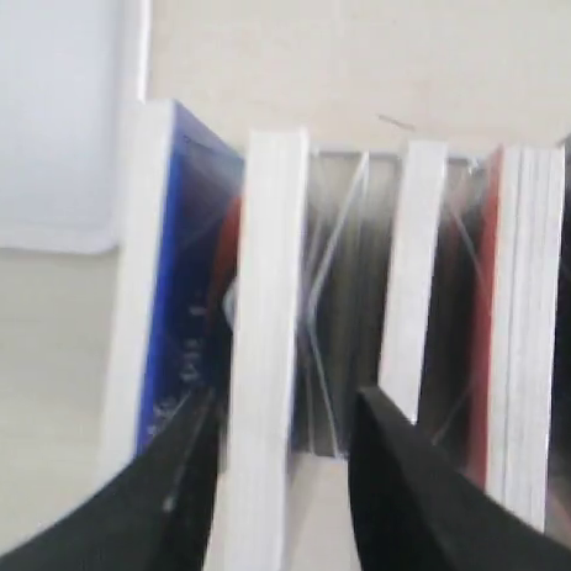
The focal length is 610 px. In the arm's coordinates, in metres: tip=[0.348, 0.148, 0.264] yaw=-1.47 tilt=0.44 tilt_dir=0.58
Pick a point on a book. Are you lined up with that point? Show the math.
Book: at (172, 336)
Where the gripper would land: (370, 337)
Gap right in the picture ≈ -0.055 m
Gap up in the picture ≈ 0.013 m
Picture right, in the arm's axes = (cos(yaw), sin(yaw)) = (cos(-1.47), sin(-1.47)) = (0.101, -0.995)
Picture up, in the arm's axes = (-sin(yaw), cos(yaw)) = (0.995, 0.101)
Move = gap right × picture right + gap up × picture up = -0.055 × (0.101, -0.995) + 0.013 × (0.995, 0.101) = (0.007, 0.056) m
Goal = tip + move = (0.348, 0.148) + (0.007, 0.056) = (0.355, 0.204) m
Length of the move = √(0.007² + 0.056²) = 0.056 m
Lined up (within 0.02 m)? 0.056 ≥ 0.02, so no
